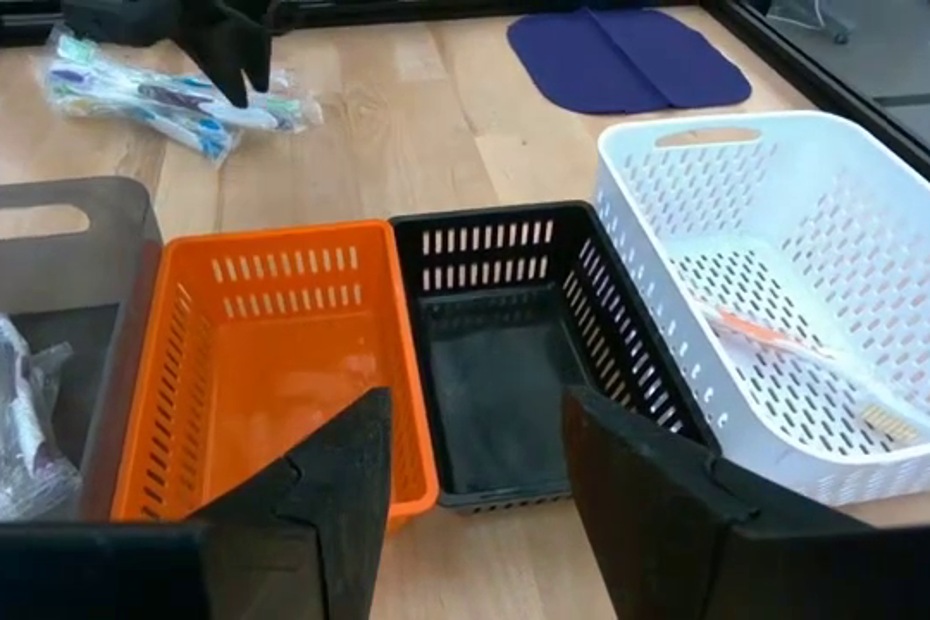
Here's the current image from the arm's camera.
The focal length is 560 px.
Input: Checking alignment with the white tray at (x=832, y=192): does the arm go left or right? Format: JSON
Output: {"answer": "right"}
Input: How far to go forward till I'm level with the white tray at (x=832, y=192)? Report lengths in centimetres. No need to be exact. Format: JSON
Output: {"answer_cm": 21}
